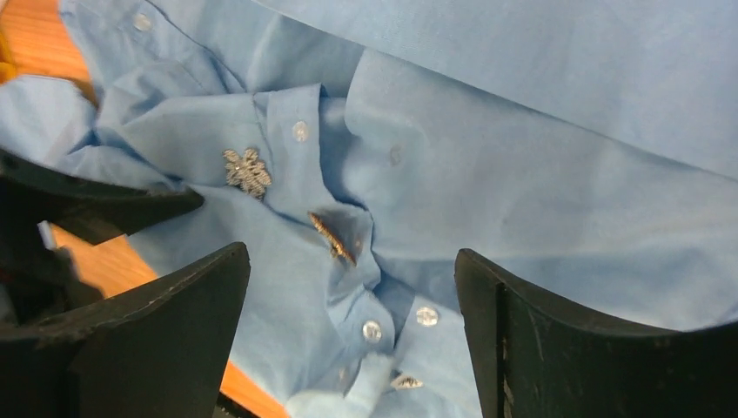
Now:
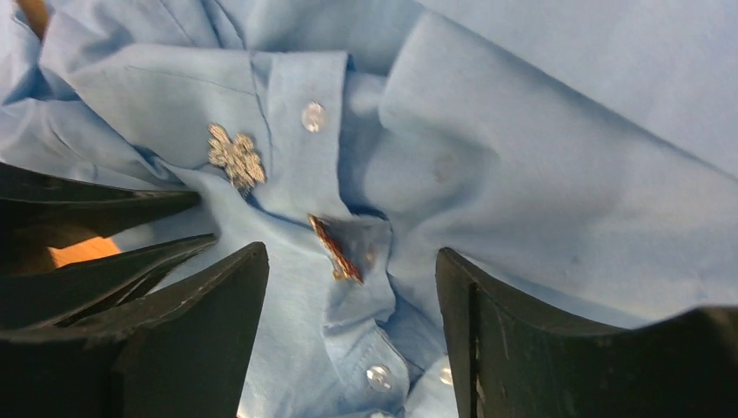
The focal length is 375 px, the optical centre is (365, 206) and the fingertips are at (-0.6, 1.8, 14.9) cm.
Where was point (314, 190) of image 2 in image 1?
[308, 188]
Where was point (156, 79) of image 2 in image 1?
[184, 122]
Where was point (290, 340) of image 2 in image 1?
[298, 322]
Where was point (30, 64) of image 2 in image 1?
[89, 126]
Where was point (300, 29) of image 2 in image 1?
[286, 74]
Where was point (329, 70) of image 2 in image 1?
[308, 96]
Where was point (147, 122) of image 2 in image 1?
[178, 155]
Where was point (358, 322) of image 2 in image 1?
[352, 291]
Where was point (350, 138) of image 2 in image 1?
[328, 144]
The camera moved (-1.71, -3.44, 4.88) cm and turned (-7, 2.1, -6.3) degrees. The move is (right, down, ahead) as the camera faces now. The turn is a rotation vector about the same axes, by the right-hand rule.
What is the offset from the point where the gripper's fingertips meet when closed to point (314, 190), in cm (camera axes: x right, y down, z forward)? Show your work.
Match in image 1: (308, 188)
Lens distortion: small
Corrected for the turn = (308, 188) rotated by (7, -2.1, 6.3) degrees = (298, 134)
Disparity in y = 134 − 190 = -56 px
Pixels from centre = 134 − 206 = -72 px
Depth = (focal length × move down − pixels from centre × move ahead) / disparity = (375 × (-3.44) − (-72) × 4.88) / (-56) = (-1290 − (-351.36)) / (-56) = -938.64 / (-56) = 16.8 cm
Right of the camera = (x − centre x) × depth / focal length = (314 − 365) × 16.8 / 375 = -2.3 cm
Down from the camera = (y − centre y) × depth / focal length = (190 − 206) × 16.8 / 375 = -0.7 cm
Offset = (right, down, depth) − fingertips = (-2.3, -0.7, 16.8) − (-0.6, 1.8, 14.9) = (-1.7, -2.5, 1.9) cm
Would closing now pinch that exact spot? no
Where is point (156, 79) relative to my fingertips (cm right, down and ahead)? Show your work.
Match in image 1: (184, 122)
Lens distortion: small
Corrected for the turn = (184, 122) rotated by (7, -2.1, 6.3) degrees = (173, 49)
Disparity in y = 49 − 79 = -30 px
Pixels from centre = 49 − 206 = -157 px
Depth = (focal length × move down − pixels from centre × move ahead) / disparity = (375 × (-3.44) − (-157) × 4.88) / (-30) = (-1290 − (-766.16)) / (-30) = -523.84 / (-30) = 17.5 cm
Right of the camera ≈ -9.9 cm
Down from the camera ≈ -6.0 cm
Offset = (right, down, depth) − fingertips = (-9.9, -6.0, 17.5) − (-0.6, 1.8, 14.9) = (-9.3, -7.8, 2.6) cm
Would closing now pinch that exact spot? no
